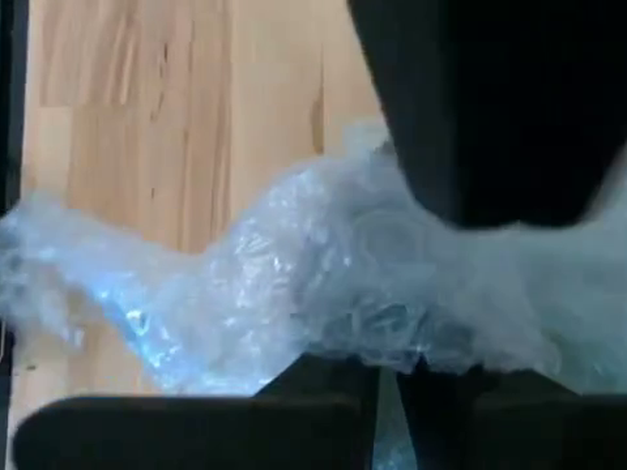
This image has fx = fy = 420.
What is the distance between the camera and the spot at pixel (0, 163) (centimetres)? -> 19.8
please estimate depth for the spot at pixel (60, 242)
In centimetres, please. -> 18.0
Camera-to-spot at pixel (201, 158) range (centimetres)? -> 19.4
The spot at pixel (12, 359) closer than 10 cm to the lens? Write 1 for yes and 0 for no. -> 0
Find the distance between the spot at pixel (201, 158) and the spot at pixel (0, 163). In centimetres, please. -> 8.8
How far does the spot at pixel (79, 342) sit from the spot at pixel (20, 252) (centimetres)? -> 4.3
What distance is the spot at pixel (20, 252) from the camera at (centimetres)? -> 18.0
